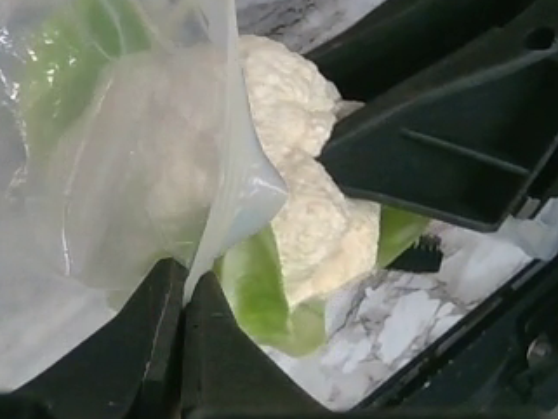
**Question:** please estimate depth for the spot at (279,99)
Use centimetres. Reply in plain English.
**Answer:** The spot at (279,99) has a depth from the camera of 19.3 cm.

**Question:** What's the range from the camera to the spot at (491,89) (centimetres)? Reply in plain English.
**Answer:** The spot at (491,89) lies at roughly 21.0 cm from the camera.

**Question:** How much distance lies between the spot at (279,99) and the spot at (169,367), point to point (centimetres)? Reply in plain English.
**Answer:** Measured point to point, the spot at (279,99) and the spot at (169,367) are 11.5 cm apart.

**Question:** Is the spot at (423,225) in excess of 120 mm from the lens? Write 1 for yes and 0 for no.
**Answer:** 1

